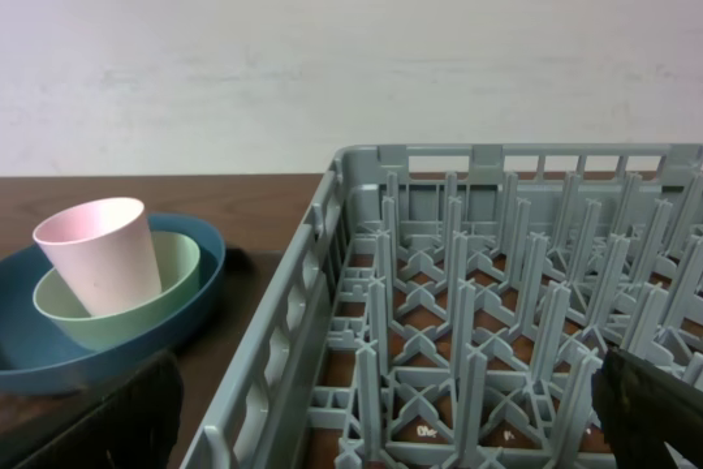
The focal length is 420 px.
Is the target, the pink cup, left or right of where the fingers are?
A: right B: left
B
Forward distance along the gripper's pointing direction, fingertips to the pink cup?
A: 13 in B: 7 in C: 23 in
B
